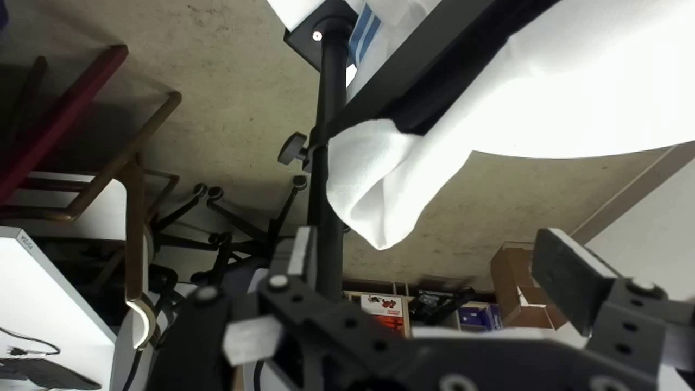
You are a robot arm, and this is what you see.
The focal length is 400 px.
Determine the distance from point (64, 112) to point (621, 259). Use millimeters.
Close to 1951mm.
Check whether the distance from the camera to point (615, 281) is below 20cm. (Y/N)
Y
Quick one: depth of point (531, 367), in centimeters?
I'd say 8.7cm.
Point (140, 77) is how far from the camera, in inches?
56.4in from the camera.
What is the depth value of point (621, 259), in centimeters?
Point (621, 259) sits about 156.8cm away.
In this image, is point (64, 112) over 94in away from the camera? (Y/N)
N
